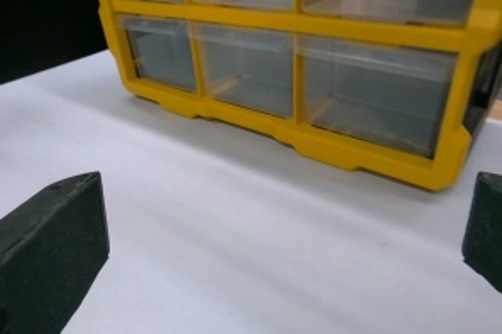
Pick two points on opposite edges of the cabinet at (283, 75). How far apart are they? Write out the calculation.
Physical span ~ 39.4 cm
Edges: (120, 75), (499, 75)
Span in pixels = 499 - 120 = 379 px
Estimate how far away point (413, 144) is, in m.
0.271
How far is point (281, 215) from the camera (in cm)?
26.8
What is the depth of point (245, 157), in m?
0.335
